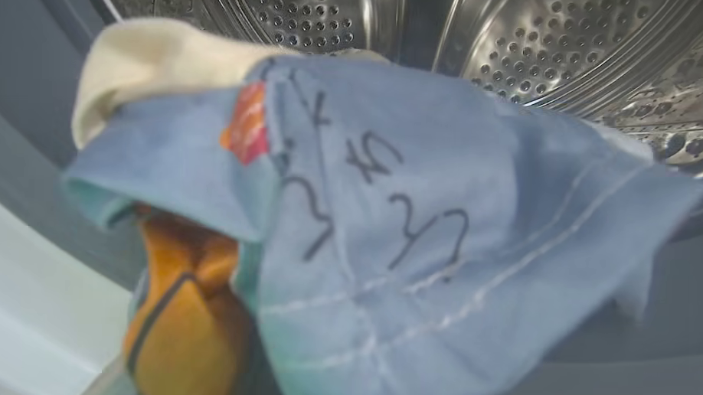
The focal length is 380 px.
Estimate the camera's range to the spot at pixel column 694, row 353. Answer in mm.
105 mm
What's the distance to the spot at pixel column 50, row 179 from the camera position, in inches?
4.3 in
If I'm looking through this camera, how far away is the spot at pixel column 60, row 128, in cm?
11.7 cm
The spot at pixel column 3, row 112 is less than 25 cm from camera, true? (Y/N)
Y
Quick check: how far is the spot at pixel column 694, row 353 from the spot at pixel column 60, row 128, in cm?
20.0 cm
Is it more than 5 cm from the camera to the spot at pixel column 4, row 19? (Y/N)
Y
